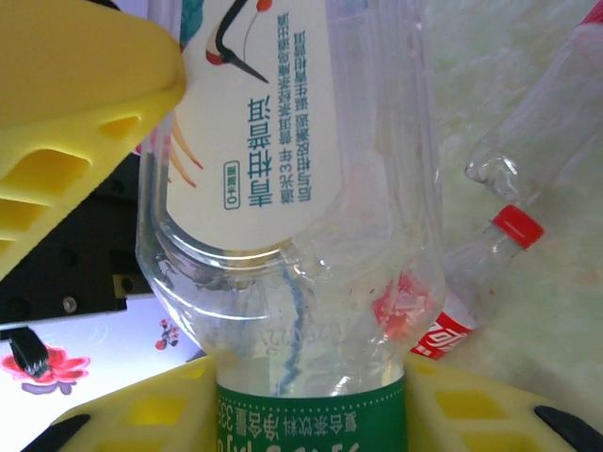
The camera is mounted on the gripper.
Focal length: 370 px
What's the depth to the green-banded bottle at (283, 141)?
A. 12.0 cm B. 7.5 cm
B
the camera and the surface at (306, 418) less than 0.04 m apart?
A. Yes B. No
B
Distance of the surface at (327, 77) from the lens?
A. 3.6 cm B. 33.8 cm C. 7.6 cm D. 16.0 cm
C
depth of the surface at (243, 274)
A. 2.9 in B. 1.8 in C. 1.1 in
A
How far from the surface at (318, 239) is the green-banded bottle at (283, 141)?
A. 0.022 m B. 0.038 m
A
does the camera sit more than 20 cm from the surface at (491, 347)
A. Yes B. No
A
